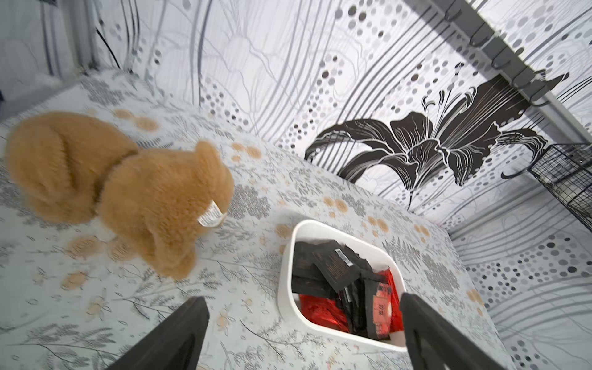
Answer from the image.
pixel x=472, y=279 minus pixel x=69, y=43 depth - 30 centimetres
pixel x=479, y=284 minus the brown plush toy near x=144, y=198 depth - 47 centimetres
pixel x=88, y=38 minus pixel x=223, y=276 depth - 11 centimetres
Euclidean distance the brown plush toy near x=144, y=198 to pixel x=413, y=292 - 58 centimetres
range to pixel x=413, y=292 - 51 centimetres
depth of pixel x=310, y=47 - 45 centimetres
